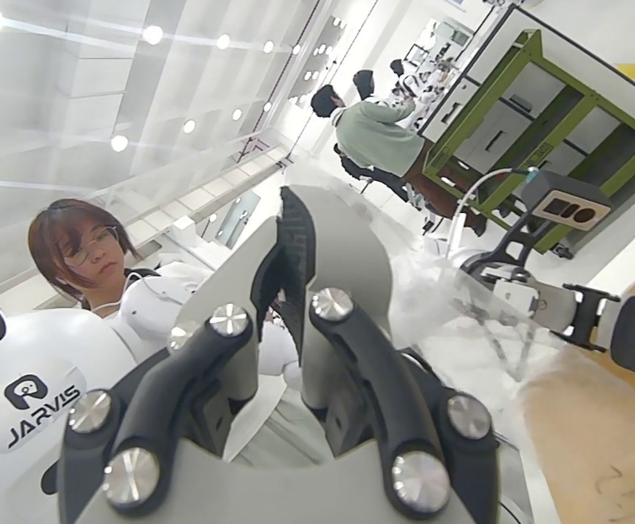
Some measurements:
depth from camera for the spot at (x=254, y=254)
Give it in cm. It's about 10.7 cm away.
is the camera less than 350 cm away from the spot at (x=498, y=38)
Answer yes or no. Yes.
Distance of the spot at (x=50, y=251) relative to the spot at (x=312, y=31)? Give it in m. Roughly 6.832 m.
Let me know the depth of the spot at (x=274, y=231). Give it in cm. Close to 11.3 cm.
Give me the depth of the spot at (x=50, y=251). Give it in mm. Somewhere near 680 mm.
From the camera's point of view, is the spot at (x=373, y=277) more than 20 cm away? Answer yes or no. No.
